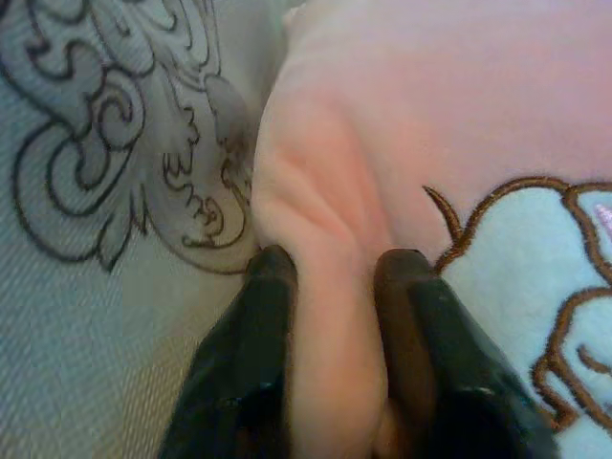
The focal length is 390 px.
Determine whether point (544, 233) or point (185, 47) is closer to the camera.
Point (544, 233)

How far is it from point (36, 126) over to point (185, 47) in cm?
6.0 centimetres

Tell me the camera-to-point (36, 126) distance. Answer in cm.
6.9 centimetres

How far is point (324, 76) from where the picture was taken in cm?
12.2 centimetres

